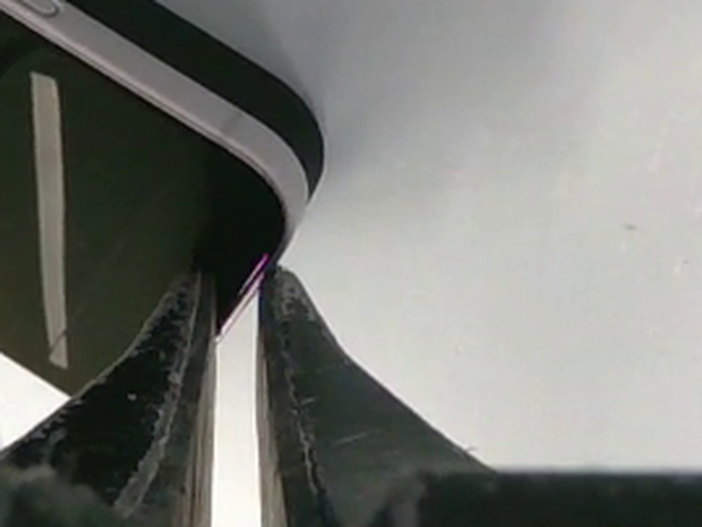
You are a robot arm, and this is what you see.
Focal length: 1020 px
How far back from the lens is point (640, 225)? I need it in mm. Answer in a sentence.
The depth of point (640, 225) is 146 millimetres.
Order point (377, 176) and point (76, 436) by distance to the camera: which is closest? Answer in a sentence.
Depth-wise, of point (377, 176) and point (76, 436), the nearer is point (76, 436).
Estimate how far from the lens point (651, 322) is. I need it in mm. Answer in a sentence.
Looking through the camera, point (651, 322) is about 157 millimetres away.
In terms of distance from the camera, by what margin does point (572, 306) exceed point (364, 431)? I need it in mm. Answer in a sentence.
The distance from the camera to point (572, 306) exceeds that to point (364, 431) by 72 millimetres.
